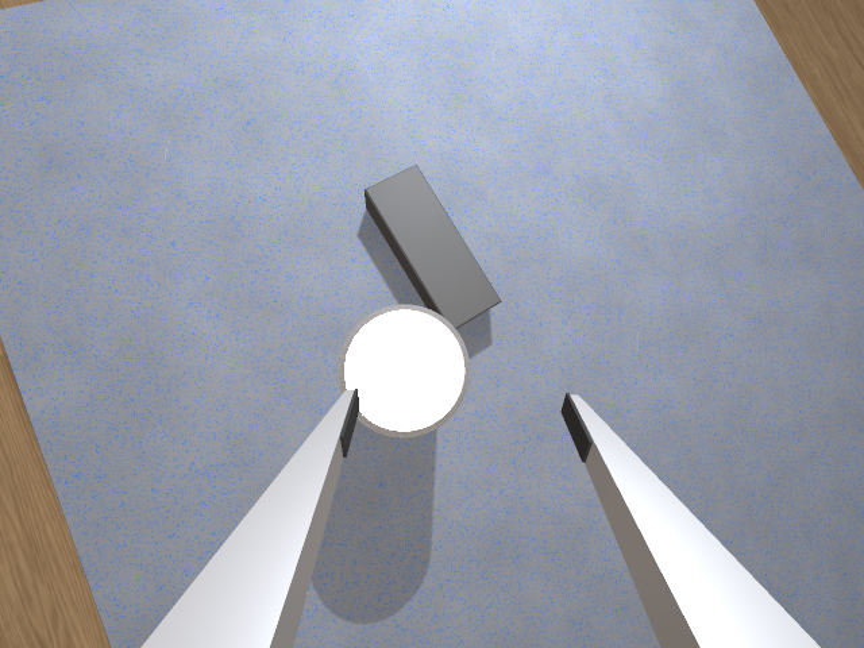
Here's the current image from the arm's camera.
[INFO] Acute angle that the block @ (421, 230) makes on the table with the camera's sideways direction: 58 deg
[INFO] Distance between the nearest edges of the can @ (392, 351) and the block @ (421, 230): 13 millimetres
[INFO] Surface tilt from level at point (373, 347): 0 deg
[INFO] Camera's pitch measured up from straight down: 12 deg
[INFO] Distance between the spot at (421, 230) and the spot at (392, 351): 131 millimetres
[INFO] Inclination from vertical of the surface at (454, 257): 90 deg
